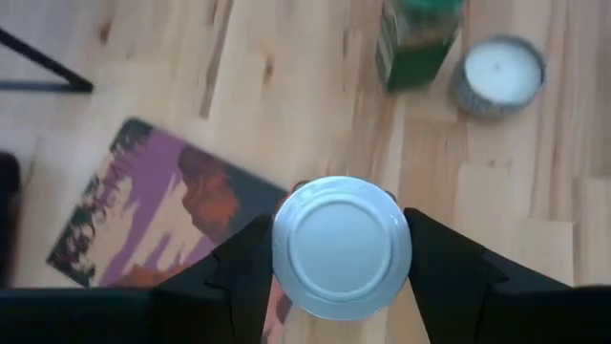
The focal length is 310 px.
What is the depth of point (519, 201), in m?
0.243
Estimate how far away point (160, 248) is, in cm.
26.4
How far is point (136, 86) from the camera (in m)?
0.307
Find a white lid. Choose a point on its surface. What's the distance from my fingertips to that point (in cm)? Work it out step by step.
Where the fingertips would meet: at (336, 229), depth ~ 11.0 cm
White lid: at (342, 240), depth ~ 9.5 cm
Forward = object depth - fingertip depth = 9.5 - 11.0 = -1.5 cm
Right of the fingertips ~ 0.0 cm
Down from the fingertips ~ 0.1 cm
Straight-line distance = sqrt(forward**2 + right**2 + down**2) = sqrt((-1.5)**2 + 0.0**2 + 0.1**2) = 1.5 cm
